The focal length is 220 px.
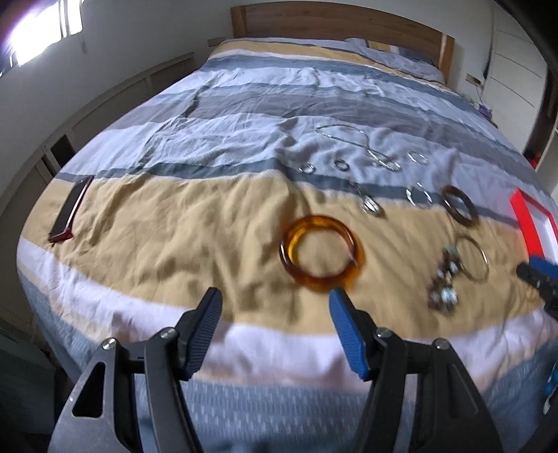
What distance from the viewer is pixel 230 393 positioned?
12.5cm

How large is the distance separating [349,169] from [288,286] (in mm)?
182

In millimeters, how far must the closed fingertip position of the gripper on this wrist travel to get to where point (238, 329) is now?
66

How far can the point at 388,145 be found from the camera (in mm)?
309

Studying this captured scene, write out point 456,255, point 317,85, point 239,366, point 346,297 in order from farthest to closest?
point 317,85 → point 456,255 → point 239,366 → point 346,297

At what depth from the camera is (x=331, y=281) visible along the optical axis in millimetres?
180

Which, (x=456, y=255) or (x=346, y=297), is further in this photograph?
(x=456, y=255)

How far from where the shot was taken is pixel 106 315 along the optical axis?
148mm

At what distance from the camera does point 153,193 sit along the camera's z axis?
25.7cm

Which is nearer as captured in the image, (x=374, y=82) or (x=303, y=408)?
(x=303, y=408)

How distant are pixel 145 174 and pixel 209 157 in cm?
10.9

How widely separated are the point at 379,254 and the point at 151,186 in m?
0.301

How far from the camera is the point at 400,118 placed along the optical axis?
1.275ft

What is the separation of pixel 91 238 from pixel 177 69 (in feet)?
6.123

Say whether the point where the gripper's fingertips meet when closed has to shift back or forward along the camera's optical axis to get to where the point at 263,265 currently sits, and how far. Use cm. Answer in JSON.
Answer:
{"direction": "forward", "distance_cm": 6.4}

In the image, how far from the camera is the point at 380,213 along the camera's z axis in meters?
0.226

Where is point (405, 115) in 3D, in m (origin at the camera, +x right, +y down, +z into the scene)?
(0.329, -0.303, 0.409)

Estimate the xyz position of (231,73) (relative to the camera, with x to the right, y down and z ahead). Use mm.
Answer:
(-183, -658, 677)

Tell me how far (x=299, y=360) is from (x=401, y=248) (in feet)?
0.477

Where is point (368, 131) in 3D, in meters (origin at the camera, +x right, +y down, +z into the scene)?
(0.169, -0.191, 0.336)

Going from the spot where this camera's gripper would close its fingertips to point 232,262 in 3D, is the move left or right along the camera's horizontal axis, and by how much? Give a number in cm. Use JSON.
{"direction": "left", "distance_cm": 4.1}

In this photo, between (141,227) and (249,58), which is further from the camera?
(249,58)

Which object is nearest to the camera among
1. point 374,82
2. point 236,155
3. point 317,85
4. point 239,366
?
point 239,366

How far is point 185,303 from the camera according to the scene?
0.582 ft

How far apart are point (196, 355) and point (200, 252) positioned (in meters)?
0.144

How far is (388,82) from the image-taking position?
2.152ft

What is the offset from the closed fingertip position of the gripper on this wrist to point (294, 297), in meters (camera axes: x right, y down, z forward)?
(0.016, 0.020, 0.050)
